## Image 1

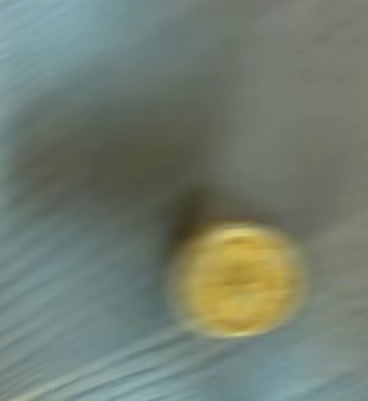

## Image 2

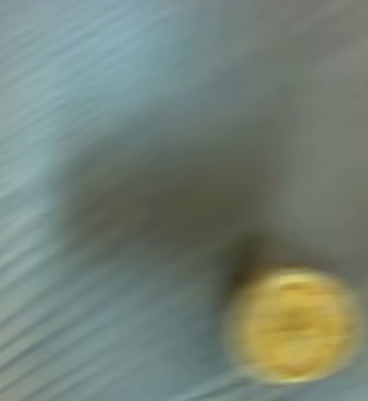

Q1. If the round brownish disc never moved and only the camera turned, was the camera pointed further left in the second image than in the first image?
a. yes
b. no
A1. a

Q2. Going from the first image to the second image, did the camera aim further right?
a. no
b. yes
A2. a

